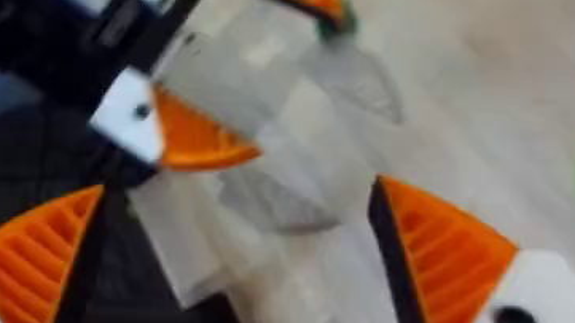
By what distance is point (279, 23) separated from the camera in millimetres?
533

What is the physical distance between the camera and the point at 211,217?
501mm

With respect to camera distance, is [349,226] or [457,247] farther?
[349,226]

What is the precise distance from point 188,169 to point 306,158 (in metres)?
0.180

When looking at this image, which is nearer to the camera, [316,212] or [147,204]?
[316,212]

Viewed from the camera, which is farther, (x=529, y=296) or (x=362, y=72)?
(x=362, y=72)

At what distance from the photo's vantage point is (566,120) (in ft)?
1.436

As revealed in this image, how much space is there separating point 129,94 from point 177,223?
0.199 metres

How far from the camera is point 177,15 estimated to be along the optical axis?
352 millimetres

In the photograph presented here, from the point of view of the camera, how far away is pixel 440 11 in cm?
48.9

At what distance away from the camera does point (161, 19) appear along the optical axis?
1.140 feet

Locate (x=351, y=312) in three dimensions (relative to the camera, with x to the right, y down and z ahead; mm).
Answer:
(47, 114, 443)

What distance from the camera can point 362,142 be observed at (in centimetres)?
47.8

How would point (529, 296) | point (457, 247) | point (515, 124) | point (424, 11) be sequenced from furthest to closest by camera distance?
1. point (424, 11)
2. point (515, 124)
3. point (457, 247)
4. point (529, 296)

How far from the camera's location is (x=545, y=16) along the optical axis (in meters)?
0.463

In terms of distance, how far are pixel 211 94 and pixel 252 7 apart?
9.2cm

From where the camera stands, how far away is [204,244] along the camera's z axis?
495mm

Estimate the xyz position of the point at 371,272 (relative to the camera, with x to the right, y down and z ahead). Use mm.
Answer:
(62, 84, 447)

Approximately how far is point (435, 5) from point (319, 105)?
0.402 feet

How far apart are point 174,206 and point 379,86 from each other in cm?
20.4

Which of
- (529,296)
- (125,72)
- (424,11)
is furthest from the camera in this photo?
(424,11)

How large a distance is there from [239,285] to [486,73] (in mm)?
253

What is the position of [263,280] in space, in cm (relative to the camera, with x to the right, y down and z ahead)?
(-2.0, 9.7, 47.0)
